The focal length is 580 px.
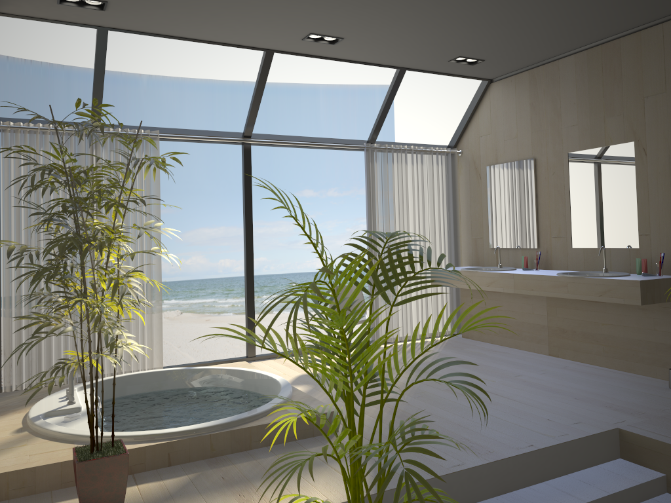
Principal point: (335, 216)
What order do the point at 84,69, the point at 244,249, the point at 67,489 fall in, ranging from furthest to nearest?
the point at 84,69
the point at 244,249
the point at 67,489

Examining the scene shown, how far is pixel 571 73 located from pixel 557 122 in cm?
45

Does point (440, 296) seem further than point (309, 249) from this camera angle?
No

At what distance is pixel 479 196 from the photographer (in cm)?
630

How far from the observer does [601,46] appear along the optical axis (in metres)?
4.95

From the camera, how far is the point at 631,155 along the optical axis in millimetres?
4718

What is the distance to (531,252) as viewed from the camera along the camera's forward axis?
5.65m

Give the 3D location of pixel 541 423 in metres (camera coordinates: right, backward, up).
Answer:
(1.22, -3.44, -1.23)

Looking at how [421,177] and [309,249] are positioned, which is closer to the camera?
[421,177]

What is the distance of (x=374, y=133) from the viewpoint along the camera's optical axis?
6.06 m

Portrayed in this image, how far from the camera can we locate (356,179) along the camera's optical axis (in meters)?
16.6

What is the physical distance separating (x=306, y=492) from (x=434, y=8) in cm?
325

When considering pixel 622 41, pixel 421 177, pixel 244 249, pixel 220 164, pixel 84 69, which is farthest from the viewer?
pixel 220 164

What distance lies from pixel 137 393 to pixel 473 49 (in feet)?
12.9

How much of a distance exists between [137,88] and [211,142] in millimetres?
10770

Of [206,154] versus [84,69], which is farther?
[206,154]

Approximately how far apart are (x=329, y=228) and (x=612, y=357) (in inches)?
471

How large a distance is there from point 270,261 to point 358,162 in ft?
12.3

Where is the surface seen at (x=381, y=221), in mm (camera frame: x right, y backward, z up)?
(474, -6043, -45)

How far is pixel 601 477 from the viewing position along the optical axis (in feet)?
10.0

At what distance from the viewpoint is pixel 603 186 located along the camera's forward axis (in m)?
4.95

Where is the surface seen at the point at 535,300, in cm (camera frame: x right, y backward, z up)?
(188, -544, -79)

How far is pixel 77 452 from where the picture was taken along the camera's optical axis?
95.2 inches
